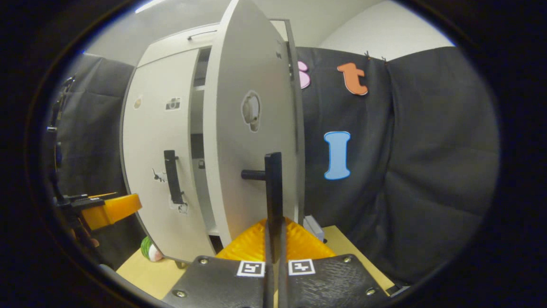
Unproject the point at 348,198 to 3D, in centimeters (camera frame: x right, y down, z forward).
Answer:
(50.2, 33.3, 88.9)

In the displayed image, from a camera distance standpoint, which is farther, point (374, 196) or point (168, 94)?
point (374, 196)

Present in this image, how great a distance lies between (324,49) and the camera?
79.9 cm

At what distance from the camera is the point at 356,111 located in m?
0.824

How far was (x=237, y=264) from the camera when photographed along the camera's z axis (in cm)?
6.0

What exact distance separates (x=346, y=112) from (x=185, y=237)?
3.440 feet

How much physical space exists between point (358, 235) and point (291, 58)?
143.7 centimetres

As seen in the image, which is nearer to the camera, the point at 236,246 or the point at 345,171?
the point at 236,246

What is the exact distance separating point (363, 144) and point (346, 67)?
0.609 m

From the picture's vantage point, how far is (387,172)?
85.4 cm

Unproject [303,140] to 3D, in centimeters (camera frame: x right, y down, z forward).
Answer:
(7.2, -3.6, 35.9)

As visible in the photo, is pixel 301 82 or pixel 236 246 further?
pixel 301 82

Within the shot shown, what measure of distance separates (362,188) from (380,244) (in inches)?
27.19

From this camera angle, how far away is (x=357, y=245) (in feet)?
3.258

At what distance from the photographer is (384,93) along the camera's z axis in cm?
76.7

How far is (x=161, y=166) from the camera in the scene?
313mm

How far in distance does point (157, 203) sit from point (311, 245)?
17.33 inches

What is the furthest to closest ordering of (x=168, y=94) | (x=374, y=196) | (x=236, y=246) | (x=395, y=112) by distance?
(x=374, y=196) → (x=395, y=112) → (x=168, y=94) → (x=236, y=246)

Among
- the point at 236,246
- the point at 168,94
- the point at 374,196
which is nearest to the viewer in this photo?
the point at 236,246

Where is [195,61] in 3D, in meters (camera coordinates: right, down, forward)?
(-0.215, -0.292, 0.306)

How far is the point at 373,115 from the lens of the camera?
80.7 centimetres

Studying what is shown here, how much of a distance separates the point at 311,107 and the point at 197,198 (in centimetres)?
79.4

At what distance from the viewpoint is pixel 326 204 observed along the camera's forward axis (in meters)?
0.905
